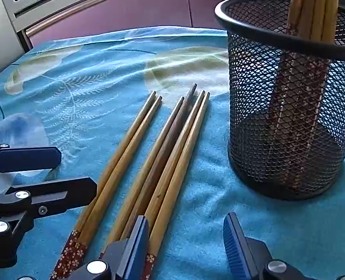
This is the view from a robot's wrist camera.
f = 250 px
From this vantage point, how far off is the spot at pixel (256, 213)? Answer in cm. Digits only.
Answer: 12.8
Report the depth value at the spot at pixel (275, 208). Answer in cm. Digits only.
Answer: 12.8
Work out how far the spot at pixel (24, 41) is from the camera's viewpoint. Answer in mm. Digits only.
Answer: 561
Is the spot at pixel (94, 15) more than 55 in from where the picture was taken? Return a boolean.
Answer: false
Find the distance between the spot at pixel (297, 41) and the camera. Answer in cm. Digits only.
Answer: 6.9
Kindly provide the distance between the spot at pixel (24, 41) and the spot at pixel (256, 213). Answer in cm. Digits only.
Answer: 71.9
